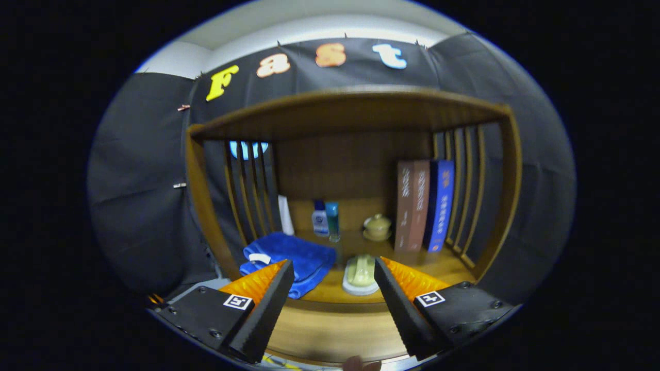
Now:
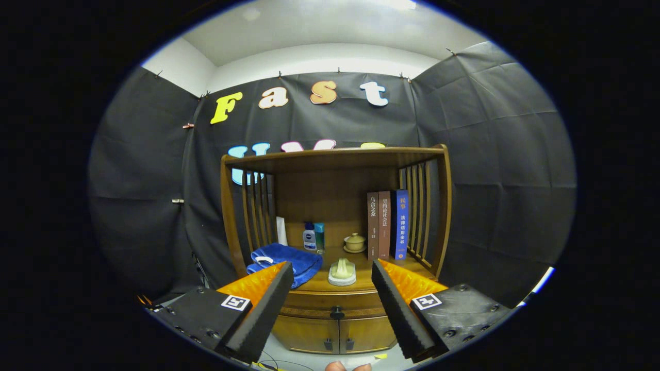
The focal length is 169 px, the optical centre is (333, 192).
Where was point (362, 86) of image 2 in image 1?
[374, 49]
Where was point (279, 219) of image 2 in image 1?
[282, 199]
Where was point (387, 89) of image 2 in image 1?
[403, 53]
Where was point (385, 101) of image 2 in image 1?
[403, 63]
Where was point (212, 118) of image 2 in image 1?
[208, 95]
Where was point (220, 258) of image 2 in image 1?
[228, 242]
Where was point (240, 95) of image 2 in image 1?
[236, 68]
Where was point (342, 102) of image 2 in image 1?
[353, 64]
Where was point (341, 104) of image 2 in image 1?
[352, 66]
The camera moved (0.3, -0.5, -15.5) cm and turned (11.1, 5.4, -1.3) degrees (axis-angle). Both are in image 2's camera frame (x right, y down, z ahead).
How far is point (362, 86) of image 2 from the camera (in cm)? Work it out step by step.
In image 1: (374, 49)
Lens distortion: too large to triangulate
Depth ≈ 110.5 cm
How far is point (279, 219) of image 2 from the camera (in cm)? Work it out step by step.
In image 1: (282, 199)
Lens distortion: small
Corrected for the turn = (282, 199) rotated by (-11.1, -5.4, 1.3) degrees = (262, 232)
Shift in x = 262 − 279 = -17 px
Pixels from centre = 262 − 333 = -71 px
Depth = (focal length × move right − pixels from centre × move ahead) ÷ shift = (169 × 0.3 − (-71) × (-15.5)) ÷ (-17) = (50.7 − 1100.5) ÷ (-17) = -1049.8 ÷ (-17) = 61.8 cm
